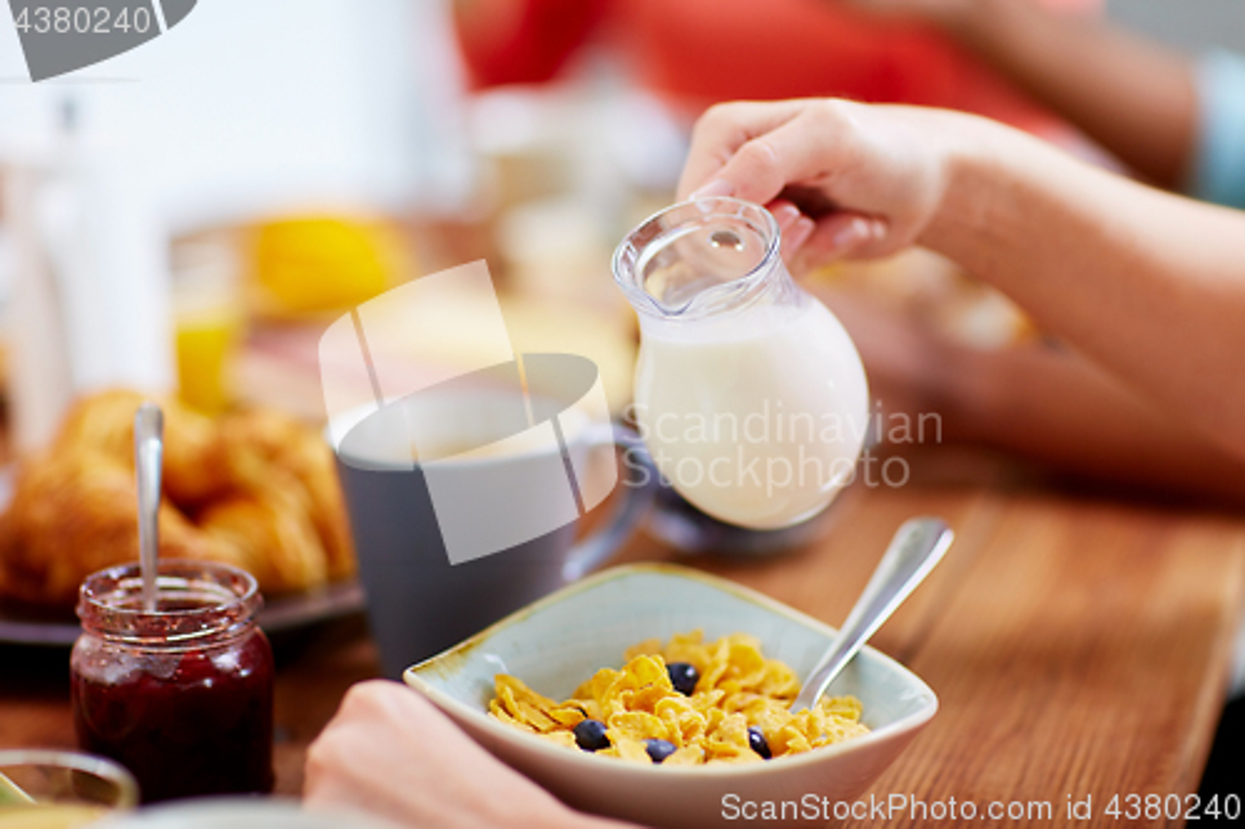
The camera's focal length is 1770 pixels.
### Could you tell me whether the dark gray mug would fit into a gap 1.8 inches wide?
No

### gripper aperture needed for the glass jar of jam? In inches, please. Round it.
3

### is the glass milk jug thinner than 6.9 inches across
Yes

### Report the longest visible dimension of the glass milk jug. In inches, please. Round it.
4

